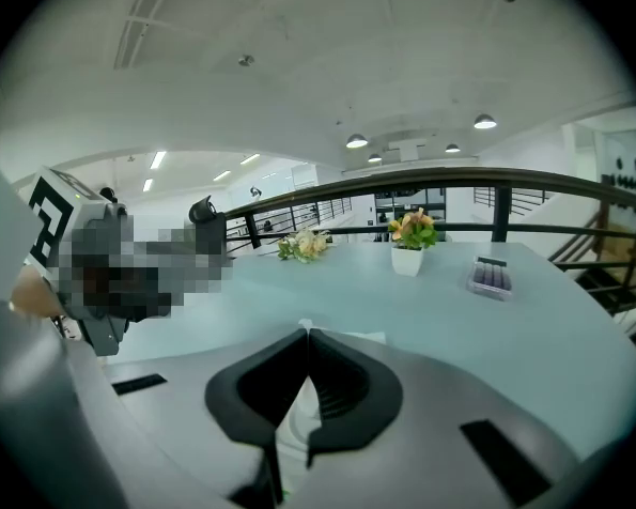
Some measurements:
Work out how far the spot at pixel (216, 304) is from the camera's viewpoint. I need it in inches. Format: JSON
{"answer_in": 14.3}
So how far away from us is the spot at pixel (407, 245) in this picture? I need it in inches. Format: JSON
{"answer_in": 13.0}
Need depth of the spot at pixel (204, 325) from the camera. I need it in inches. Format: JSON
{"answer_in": 11.2}
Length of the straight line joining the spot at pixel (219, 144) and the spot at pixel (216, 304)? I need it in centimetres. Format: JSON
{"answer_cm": 285.7}
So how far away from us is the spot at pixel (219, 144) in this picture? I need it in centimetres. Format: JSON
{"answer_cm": 204.4}
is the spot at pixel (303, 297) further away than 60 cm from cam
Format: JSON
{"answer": false}
